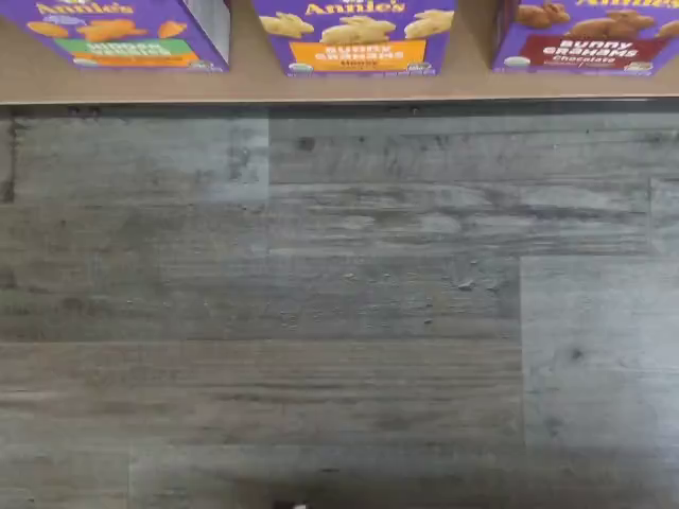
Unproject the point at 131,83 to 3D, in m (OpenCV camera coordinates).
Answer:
(-0.198, -0.166, 0.585)

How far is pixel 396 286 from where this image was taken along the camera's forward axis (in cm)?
63.1

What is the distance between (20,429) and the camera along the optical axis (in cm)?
64.4

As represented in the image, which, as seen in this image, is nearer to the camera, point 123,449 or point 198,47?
point 198,47

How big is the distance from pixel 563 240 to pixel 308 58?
0.298 meters

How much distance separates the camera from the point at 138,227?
25.58 inches

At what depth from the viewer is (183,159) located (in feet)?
2.136

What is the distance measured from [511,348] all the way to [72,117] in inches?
19.69

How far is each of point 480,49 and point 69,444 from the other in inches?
21.47

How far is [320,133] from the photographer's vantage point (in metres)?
0.644

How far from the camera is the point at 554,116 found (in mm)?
631

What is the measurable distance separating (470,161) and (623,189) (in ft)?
0.486

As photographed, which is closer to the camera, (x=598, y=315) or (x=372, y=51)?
(x=372, y=51)

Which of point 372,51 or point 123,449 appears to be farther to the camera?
point 123,449

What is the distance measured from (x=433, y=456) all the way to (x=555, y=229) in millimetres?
250

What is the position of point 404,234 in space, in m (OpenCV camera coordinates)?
(0.056, -0.031, 0.633)

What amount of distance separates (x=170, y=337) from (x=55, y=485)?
183mm

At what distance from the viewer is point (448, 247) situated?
63.0 centimetres

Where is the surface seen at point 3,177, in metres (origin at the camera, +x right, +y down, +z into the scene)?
(-0.354, -0.091, 0.661)

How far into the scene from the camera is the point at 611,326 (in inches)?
24.26

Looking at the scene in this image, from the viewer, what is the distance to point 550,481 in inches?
24.08
